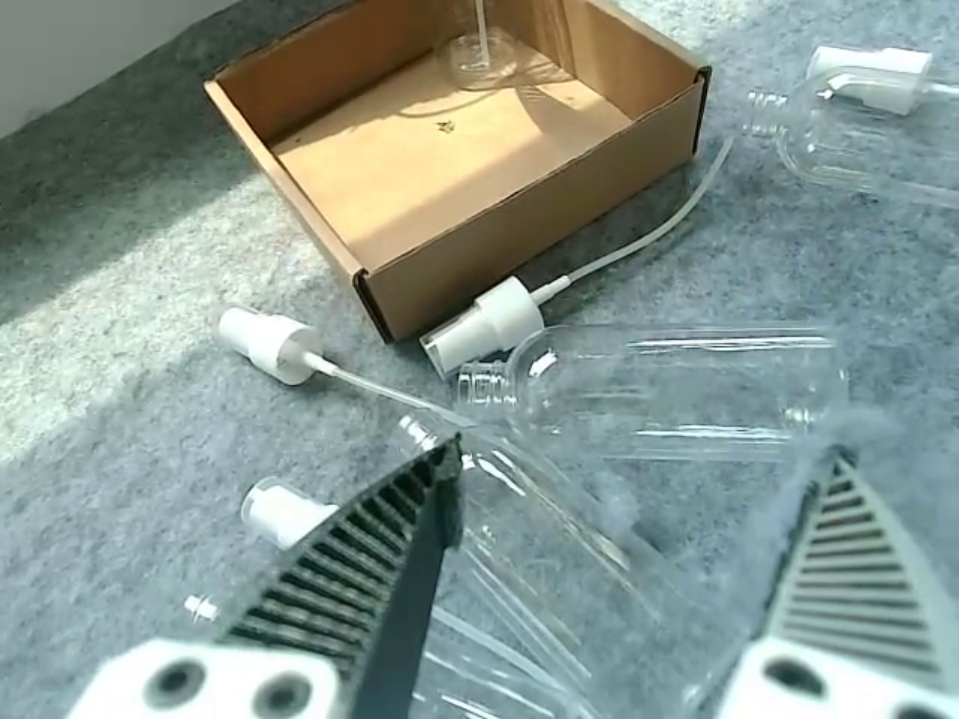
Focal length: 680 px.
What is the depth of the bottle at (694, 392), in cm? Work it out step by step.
Actual size ~ 12.8 cm
Edges: (457, 392), (845, 392)
Size in the image = 845 - 457 = 388 px
Depth = focal length * actual size / size in the image = 680 * 12.8 / 388 = 22.4 cm
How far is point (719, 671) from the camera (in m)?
0.184
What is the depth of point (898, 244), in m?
0.244
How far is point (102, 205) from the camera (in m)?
0.334
